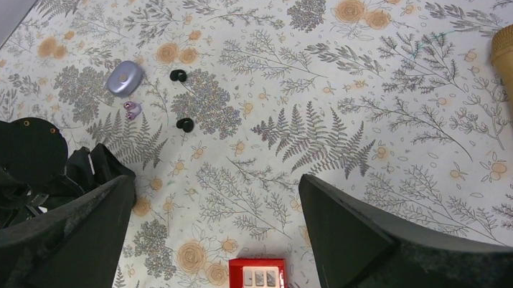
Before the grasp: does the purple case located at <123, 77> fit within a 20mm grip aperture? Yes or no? no
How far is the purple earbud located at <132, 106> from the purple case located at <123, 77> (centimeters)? 4.9cm
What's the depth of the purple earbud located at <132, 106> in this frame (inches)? 19.8in
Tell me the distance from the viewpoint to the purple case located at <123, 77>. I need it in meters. 0.502m
